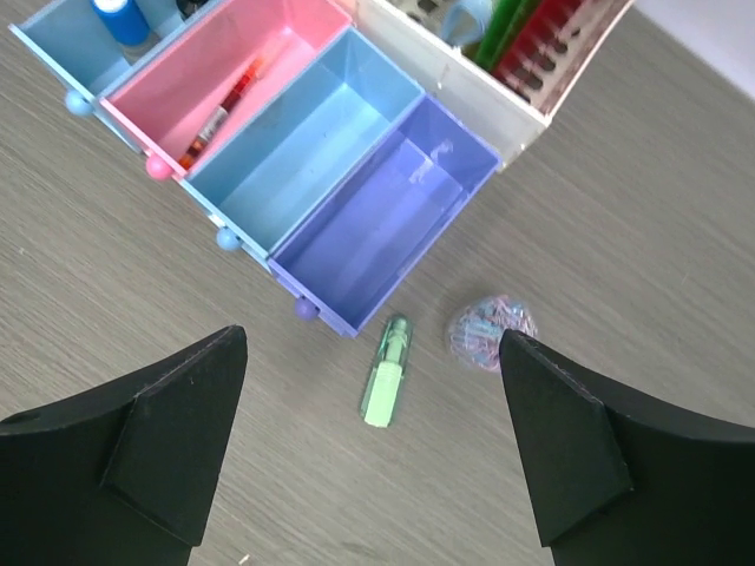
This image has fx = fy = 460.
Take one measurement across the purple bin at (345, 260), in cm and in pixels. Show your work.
True span ≈ 17.8 cm
Opposite edges: (299, 312), (461, 125)
Apparent span = √((461 − 299)² + (312 − 125)²) = 247 px
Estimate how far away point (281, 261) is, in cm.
32.4
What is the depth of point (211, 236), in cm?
36.7
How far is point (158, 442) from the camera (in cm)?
9.2
